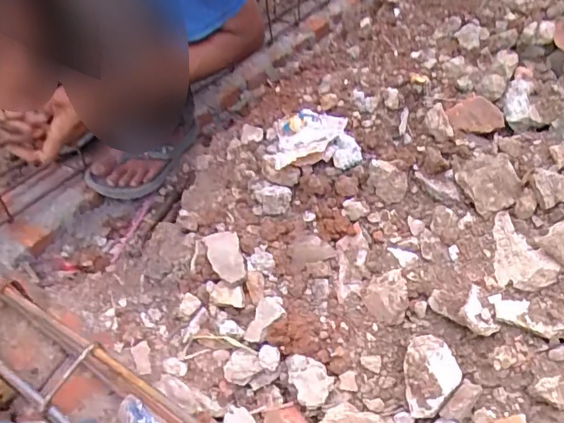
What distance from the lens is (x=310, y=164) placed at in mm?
744

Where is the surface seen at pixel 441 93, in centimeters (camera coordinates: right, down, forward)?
(24.7, -18.3, 75.3)

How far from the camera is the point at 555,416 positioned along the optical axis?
59.5 centimetres

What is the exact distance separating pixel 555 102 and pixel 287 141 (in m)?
0.397

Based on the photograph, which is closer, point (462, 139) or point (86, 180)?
point (462, 139)

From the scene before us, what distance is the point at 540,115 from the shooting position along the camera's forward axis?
0.707 m

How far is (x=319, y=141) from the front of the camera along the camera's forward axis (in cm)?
75.1

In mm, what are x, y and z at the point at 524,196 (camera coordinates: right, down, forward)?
(336, -21, 667)

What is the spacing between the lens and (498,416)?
623 mm

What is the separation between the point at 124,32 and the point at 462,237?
2.217 ft

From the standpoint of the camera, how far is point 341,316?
0.724m

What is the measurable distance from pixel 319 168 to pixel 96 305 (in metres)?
0.417

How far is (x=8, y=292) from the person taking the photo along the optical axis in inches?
23.97

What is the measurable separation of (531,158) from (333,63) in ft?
1.163

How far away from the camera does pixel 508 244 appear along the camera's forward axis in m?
0.657

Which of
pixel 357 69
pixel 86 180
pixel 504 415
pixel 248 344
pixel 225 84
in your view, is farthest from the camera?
pixel 225 84

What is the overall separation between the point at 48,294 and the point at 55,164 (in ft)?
0.857

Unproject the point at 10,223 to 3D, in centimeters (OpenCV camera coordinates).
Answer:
(-47.9, 2.2, 90.2)

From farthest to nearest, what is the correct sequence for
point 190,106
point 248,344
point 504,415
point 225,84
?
point 225,84 > point 190,106 > point 248,344 > point 504,415

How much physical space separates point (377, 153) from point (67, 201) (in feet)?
1.895

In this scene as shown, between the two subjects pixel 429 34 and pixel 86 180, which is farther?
pixel 86 180

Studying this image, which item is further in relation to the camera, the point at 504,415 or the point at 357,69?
the point at 357,69

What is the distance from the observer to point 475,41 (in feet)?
2.545
